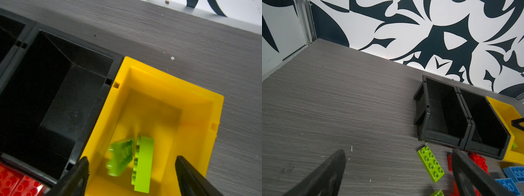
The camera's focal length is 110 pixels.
Query: Which is the far one, the yellow bin located at column 170, row 78 or the surface at column 232, row 61?
Result: The surface at column 232, row 61
Query: From where this photo was taken, how far away is the surface at column 53, row 83?
Result: About 18.8 cm
Query: Estimate the distance between the camera and the surface at column 96, row 119.
Result: About 11.6 cm
Query: Hey, which is nearer the camera, the surface at column 42, row 63 or the surface at column 215, row 122?
Result: The surface at column 215, row 122
